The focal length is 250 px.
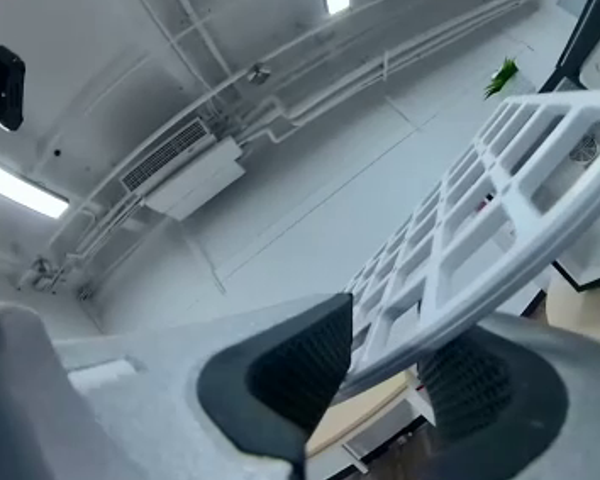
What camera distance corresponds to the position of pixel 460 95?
2182mm

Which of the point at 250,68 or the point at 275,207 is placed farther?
the point at 275,207

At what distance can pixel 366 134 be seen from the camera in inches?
97.40

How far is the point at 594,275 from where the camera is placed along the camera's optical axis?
378 millimetres

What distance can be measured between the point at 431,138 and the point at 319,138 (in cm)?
121.3

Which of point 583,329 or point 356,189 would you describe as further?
point 356,189

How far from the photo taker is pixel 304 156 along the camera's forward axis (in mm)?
2661

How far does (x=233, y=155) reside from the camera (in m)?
2.40

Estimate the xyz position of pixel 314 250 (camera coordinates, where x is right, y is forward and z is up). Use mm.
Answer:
(131, 2498, -96)

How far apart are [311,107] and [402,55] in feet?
3.80

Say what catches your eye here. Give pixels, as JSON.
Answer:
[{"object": "shelf", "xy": [514, 200]}]

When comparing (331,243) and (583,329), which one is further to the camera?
(331,243)

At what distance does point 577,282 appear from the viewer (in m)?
0.43

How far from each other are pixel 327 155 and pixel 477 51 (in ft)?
8.17

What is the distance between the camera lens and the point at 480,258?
6.460ft

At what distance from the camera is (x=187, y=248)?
2962 millimetres

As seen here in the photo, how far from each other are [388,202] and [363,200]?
248 millimetres

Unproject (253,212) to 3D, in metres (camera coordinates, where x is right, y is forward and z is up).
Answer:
(-0.478, 2.747, 0.266)
